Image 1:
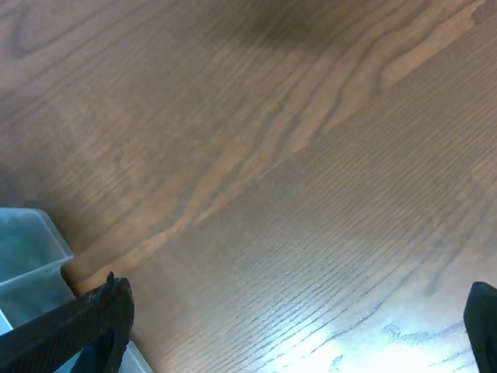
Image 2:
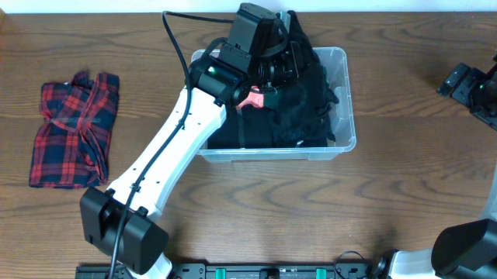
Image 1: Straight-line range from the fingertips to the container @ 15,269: 305 millimetres.
